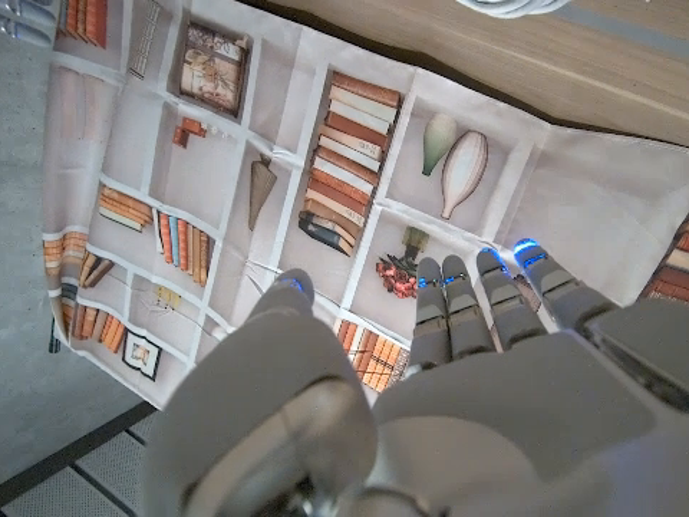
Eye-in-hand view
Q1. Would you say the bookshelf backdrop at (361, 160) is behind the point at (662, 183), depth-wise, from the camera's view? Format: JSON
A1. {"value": true}

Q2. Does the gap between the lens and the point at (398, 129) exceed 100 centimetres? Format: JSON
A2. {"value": false}

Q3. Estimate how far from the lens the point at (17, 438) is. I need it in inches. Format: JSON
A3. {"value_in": 47.8}

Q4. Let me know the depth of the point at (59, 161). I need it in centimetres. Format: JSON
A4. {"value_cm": 79.1}

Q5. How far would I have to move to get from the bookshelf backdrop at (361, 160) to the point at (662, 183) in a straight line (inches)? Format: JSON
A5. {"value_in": 16.0}

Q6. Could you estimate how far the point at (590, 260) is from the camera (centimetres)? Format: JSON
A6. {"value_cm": 38.8}

